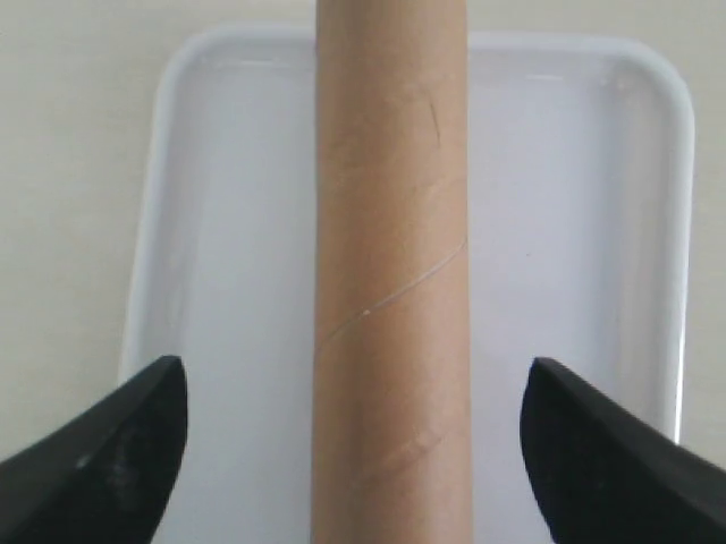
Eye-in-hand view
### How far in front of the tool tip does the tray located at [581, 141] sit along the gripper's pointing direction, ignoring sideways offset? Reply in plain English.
Along the tool axis, the tray located at [581, 141] sits beyond the tool tip by 10.3 cm.

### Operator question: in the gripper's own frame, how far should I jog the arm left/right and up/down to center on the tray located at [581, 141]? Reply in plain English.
The in-plane displacement from the gripper axis to the tray located at [581, 141] amounts to 8.2 cm to the right and 3.7 cm up.

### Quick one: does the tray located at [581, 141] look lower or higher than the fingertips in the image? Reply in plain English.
The tray located at [581, 141] is higher in the image.

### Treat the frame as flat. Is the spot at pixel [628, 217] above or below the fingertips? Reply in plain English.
The spot at pixel [628, 217] appears above the fingertips in the frame.

